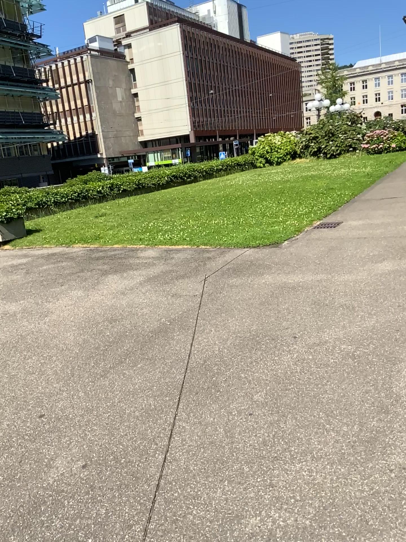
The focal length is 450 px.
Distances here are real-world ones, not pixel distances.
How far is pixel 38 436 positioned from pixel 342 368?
1.84 m

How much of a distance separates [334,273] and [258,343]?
1.83 metres

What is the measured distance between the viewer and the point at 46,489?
2109mm

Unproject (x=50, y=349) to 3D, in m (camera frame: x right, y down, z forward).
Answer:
(-1.23, 0.69, 3.66)

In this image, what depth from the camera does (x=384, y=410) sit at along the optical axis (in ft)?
7.59

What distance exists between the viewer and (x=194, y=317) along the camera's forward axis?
13.0 ft

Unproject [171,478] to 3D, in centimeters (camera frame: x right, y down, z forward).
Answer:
(-14, 97, 205)

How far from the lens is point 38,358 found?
353 cm

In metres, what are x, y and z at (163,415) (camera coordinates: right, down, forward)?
(-0.22, 0.85, 2.55)

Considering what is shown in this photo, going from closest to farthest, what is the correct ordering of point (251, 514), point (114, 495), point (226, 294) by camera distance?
point (251, 514), point (114, 495), point (226, 294)

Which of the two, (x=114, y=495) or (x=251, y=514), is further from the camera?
(x=114, y=495)

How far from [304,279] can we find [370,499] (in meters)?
3.02

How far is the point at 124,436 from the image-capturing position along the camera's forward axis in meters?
2.41

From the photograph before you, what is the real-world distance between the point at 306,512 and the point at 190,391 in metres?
1.12

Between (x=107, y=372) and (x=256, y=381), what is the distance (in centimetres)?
106

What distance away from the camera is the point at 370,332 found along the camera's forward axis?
3.21m

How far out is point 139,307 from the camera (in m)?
4.44

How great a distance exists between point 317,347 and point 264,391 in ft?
2.15

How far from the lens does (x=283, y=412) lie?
7.95 feet

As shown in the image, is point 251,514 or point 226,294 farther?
point 226,294

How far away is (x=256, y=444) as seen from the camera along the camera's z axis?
2.20 metres

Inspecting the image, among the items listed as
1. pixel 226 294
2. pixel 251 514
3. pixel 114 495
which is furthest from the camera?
pixel 226 294
